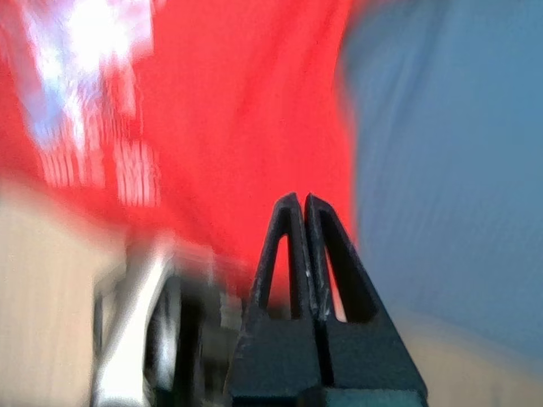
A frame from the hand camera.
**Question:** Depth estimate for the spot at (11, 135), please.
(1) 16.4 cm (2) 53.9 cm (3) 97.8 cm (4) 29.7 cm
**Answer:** 4

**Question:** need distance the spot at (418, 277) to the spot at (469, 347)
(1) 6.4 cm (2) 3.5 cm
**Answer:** 1

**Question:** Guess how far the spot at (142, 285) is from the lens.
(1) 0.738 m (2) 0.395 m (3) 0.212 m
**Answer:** 1

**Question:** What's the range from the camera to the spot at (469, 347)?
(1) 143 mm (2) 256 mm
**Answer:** 2

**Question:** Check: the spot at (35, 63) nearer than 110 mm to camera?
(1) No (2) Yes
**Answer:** 1

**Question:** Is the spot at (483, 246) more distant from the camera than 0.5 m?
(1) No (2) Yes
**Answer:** 1

